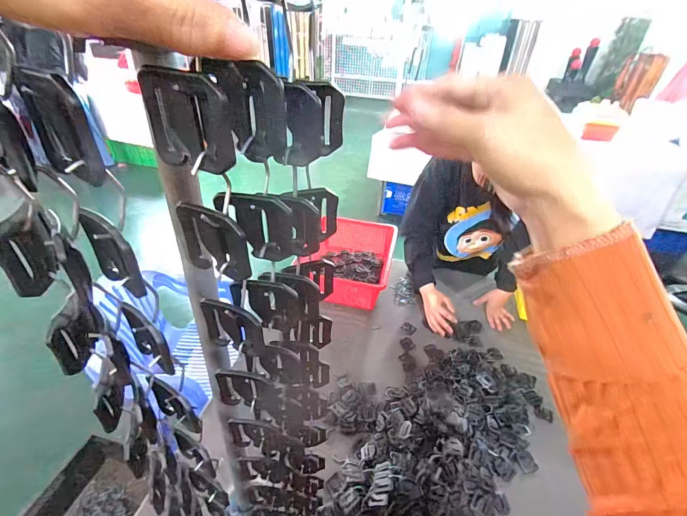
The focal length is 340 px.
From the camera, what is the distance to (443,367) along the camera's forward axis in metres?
0.936

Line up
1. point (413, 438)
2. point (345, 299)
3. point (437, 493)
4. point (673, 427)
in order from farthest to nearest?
point (345, 299) → point (413, 438) → point (437, 493) → point (673, 427)

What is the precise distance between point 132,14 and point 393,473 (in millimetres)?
784

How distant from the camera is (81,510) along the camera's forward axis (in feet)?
2.586

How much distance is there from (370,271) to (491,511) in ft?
2.561

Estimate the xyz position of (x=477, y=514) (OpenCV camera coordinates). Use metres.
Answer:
(0.263, 0.503, 0.671)

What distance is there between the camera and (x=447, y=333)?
101.3cm

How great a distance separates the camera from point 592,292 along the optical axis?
19.1 centimetres

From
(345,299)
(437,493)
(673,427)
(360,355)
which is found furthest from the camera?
(345,299)

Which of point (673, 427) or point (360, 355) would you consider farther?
point (360, 355)

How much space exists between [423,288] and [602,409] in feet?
2.986

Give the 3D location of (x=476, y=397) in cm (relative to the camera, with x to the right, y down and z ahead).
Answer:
(33.0, 34.4, 84.7)

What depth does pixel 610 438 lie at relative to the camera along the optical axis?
196mm

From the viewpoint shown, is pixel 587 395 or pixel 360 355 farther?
pixel 360 355

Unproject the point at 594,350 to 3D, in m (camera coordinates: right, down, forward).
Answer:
(0.144, 0.053, 0.196)

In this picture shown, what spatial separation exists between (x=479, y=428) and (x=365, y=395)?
275 mm

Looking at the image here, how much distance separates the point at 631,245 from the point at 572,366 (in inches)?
3.09

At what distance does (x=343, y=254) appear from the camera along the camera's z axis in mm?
1410

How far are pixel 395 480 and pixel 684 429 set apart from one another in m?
0.596

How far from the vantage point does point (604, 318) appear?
192 mm

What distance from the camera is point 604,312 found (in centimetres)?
19.1

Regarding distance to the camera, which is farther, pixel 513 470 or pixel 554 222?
pixel 513 470

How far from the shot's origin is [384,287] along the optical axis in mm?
1055
